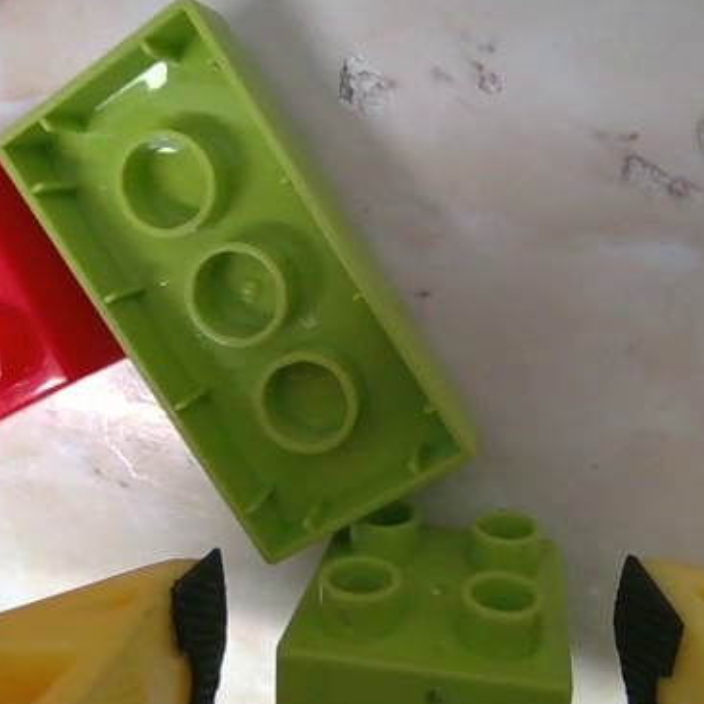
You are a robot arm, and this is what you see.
Operator: The small lime green lego at pixel x=424, y=647 stays put; if you carried the long green lego at pixel x=233, y=277 there, would you move it right or left across the image?
Robot: right
Operator: Down or up — which way should the gripper shift in the frame to retreat from the long green lego at pixel x=233, y=277?
Robot: down
Operator: If someone slid the long green lego at pixel x=233, y=277 over to the small lime green lego at pixel x=424, y=647, would it travel up or down in the frame?
Robot: down
